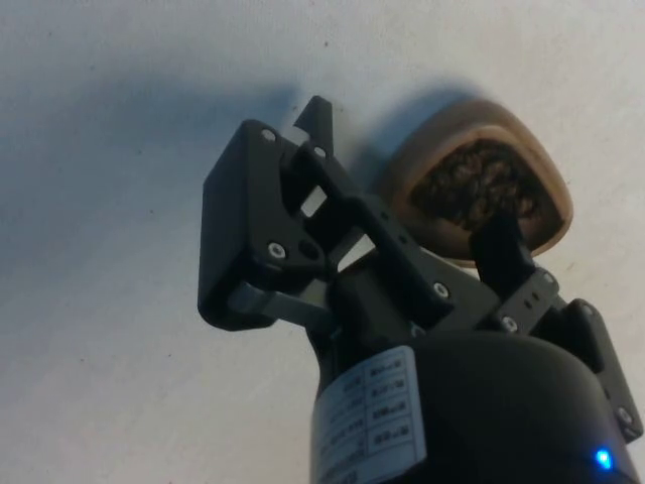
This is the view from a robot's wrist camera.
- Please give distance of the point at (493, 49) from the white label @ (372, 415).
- 7 in
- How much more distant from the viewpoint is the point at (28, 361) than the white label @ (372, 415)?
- 8 in
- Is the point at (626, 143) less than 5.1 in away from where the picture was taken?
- no
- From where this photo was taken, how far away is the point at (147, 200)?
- 10 in
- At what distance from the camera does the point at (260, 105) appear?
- 10 in
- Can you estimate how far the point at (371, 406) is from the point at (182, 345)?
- 9 in
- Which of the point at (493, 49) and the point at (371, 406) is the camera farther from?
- the point at (493, 49)
